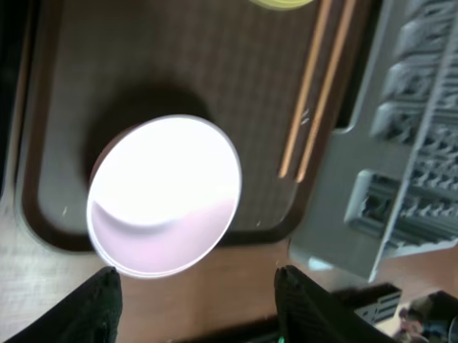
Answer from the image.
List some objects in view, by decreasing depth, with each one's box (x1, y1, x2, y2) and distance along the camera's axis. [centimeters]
1. white bowl: [87, 115, 241, 278], 26.3 cm
2. dark brown tray: [16, 0, 372, 252], 21.6 cm

